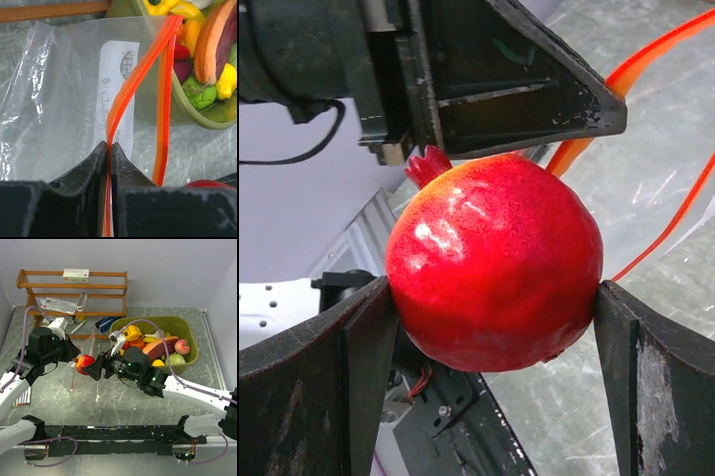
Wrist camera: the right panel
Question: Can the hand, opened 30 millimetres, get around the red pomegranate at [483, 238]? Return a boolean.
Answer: False

